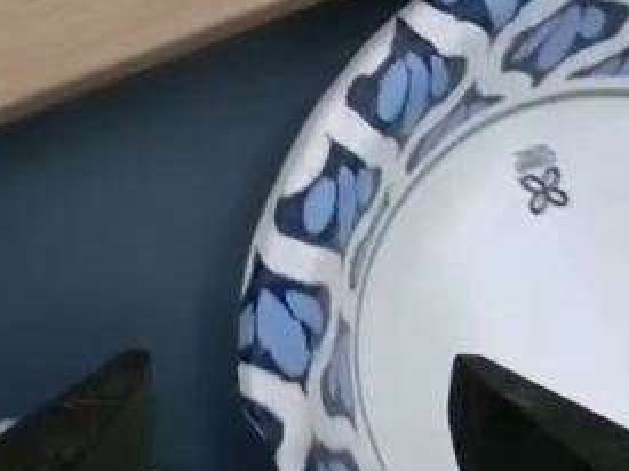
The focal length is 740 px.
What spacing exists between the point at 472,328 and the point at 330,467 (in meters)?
0.053

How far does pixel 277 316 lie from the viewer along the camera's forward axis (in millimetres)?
144

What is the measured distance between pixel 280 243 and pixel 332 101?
0.029 meters

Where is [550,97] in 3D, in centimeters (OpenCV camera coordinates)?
(5.4, -3.2, 18.0)

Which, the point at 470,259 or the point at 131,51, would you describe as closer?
the point at 131,51

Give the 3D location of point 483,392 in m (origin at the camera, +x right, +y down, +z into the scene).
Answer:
(0.021, 0.020, 0.096)

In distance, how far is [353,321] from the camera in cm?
16.9

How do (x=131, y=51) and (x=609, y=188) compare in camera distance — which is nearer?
(x=131, y=51)

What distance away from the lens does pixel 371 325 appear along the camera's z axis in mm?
176

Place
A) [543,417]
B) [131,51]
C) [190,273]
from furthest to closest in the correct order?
[190,273], [131,51], [543,417]

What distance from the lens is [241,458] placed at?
17.4cm

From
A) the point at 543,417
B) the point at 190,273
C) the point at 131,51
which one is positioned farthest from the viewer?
the point at 190,273

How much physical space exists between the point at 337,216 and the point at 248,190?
33 millimetres

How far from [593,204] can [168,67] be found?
10.5 centimetres

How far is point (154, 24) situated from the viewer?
5.67 inches

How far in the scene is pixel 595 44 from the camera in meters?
0.170

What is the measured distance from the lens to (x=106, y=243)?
167 mm

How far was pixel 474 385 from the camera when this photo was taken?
0.099 metres

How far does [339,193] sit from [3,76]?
0.069m

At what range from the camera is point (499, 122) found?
18.0cm

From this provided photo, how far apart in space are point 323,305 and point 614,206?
81 mm

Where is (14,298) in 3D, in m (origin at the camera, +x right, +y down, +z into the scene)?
(-0.069, 0.015, 0.164)

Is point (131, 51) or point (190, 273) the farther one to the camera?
point (190, 273)
